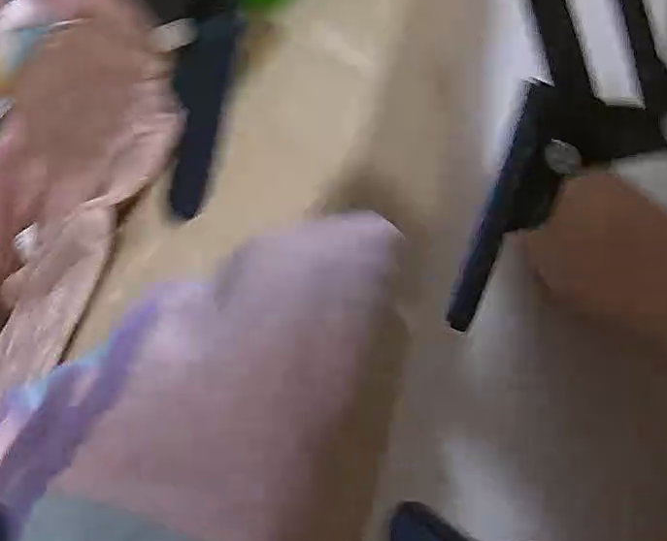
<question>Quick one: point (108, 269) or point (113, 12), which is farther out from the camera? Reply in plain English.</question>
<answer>Measured from the camera, the farther of point (113, 12) and point (108, 269) is point (113, 12).</answer>
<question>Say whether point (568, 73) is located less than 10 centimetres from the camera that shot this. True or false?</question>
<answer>False.</answer>
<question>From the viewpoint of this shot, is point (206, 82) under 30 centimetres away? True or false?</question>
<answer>True.</answer>
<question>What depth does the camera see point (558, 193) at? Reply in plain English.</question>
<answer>The z-distance from the camera to point (558, 193) is 17.6 centimetres.</answer>
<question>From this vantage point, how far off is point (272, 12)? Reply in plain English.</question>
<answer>The z-distance from the camera to point (272, 12) is 52.4 centimetres.</answer>
